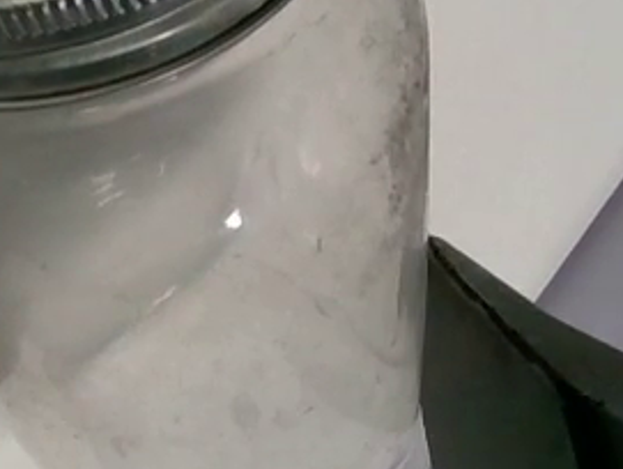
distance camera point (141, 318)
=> It's roughly 91 mm from the lens.
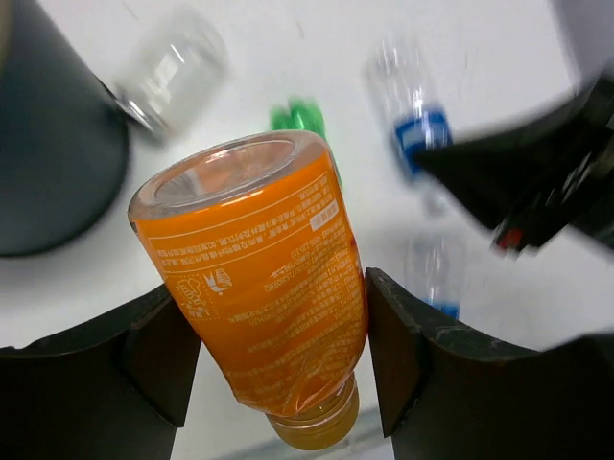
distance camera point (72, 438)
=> It's roughly 66 mm from the lens.
